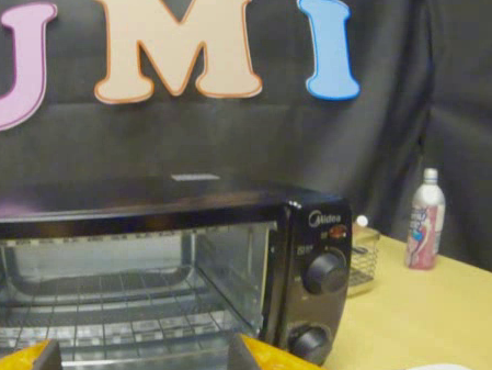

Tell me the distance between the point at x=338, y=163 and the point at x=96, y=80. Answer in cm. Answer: 59.9
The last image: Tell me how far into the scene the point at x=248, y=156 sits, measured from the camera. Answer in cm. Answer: 78.3
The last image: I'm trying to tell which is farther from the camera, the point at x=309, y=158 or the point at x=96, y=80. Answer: point at x=309, y=158
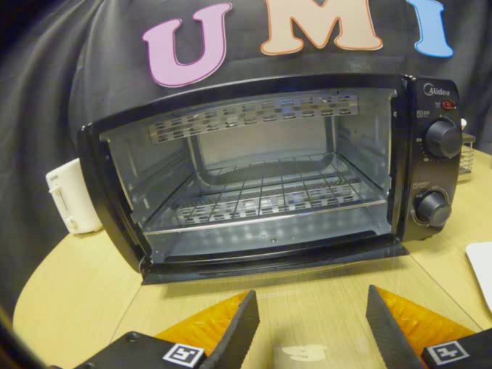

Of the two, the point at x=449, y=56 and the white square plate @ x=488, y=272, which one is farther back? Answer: point at x=449, y=56
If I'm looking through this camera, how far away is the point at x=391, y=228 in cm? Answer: 19.3
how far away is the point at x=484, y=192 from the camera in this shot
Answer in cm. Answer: 25.5
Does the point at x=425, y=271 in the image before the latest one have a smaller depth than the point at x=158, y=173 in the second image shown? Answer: Nope
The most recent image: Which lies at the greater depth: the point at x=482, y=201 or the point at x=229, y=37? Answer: point at x=229, y=37
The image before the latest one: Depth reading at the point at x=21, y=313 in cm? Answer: 28.6
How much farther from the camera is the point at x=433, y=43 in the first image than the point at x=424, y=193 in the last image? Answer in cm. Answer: 78.8
